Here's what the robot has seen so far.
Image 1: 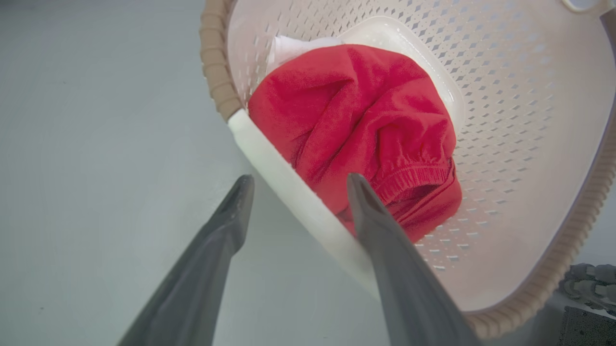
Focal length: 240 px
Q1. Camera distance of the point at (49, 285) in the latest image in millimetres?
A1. approximately 218 mm

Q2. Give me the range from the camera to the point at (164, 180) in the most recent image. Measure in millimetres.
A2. approximately 251 mm

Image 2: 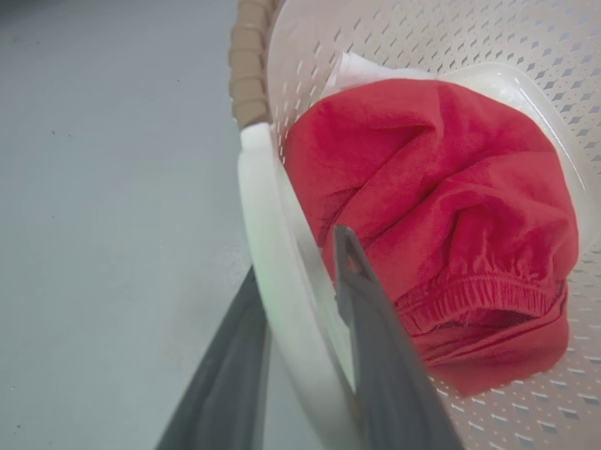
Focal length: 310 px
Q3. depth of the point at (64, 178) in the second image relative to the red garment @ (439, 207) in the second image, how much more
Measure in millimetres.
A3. approximately 71 mm

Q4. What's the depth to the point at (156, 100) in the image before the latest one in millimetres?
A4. approximately 257 mm

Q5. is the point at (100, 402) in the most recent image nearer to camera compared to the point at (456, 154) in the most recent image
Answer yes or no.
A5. no

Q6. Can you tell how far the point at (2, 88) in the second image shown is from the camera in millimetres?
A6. approximately 252 mm

